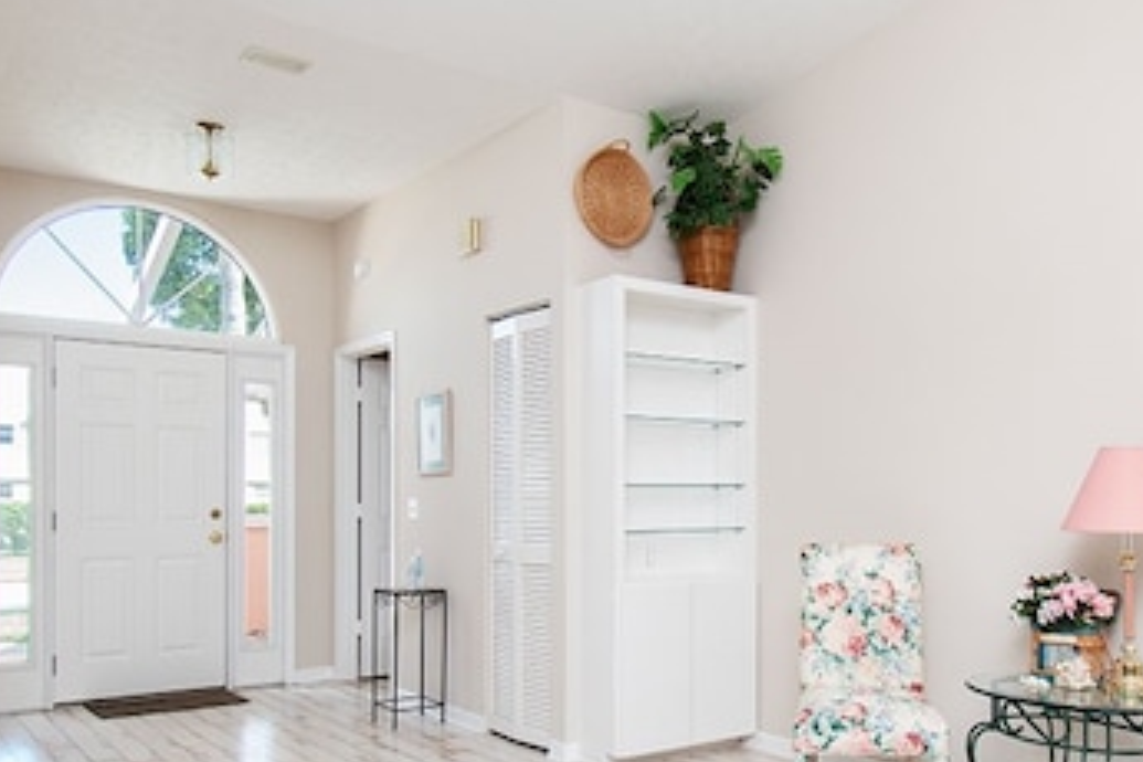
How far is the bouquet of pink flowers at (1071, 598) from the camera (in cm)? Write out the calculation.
Opposite edges: (1011, 604), (1118, 603)
True size ≈ 33.6 cm
Apparent size = √((1118 - 1011)² + (604 - 603)²) = 107 px
Focal length ≈ 1060 px
Distance = focal length × true size / apparent size = 1060 × 33.6 / 107 = 332.9 cm
